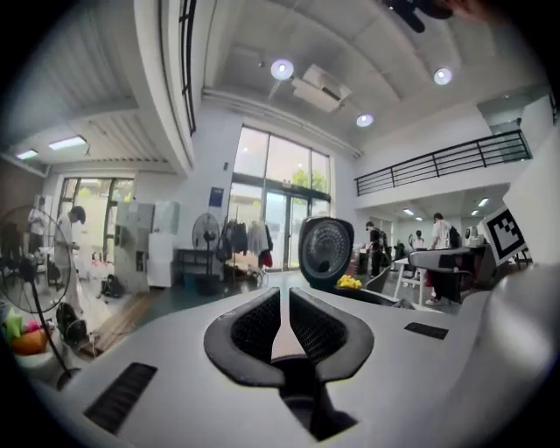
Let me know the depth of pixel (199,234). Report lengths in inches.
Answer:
Approximately 103.5 in.
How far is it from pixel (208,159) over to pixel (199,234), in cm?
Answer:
Approximately 184.4 cm.
